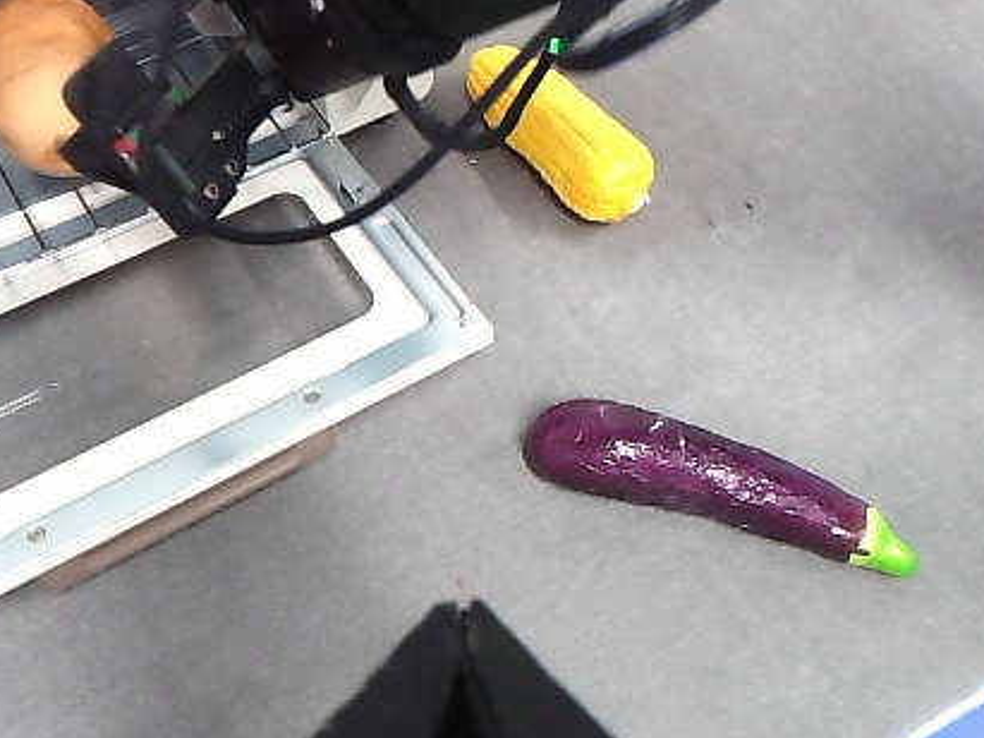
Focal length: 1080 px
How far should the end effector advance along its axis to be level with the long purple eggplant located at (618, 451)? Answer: It's 12.8 inches.
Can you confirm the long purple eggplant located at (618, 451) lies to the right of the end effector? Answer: yep
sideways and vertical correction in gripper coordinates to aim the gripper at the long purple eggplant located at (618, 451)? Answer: The gripper should go 2.7 inches to the right and 4.1 inches down.
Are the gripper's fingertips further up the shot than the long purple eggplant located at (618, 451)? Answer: Nope.
